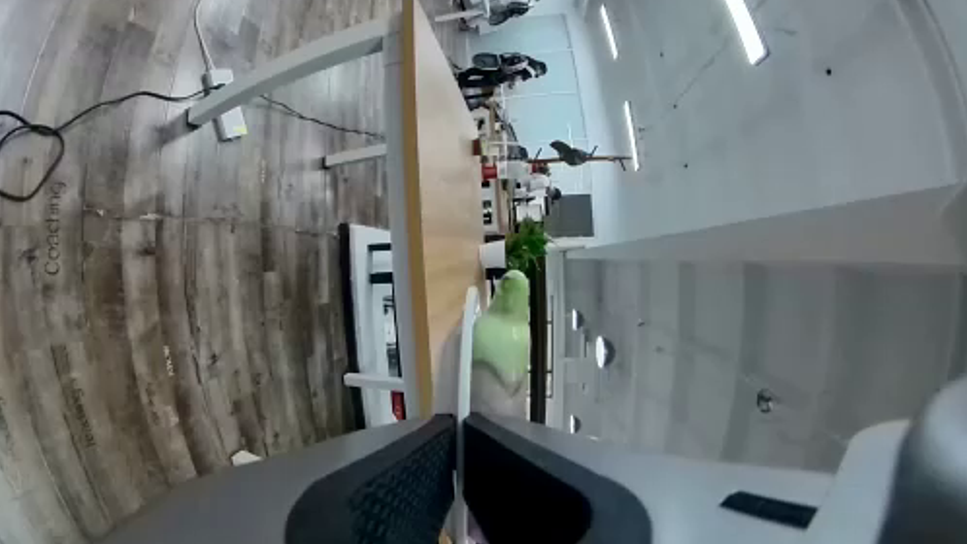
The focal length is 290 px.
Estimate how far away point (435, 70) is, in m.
0.565
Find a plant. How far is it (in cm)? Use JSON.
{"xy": [529, 243], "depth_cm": 100.4}
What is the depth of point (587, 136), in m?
5.079
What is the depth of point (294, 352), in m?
1.077
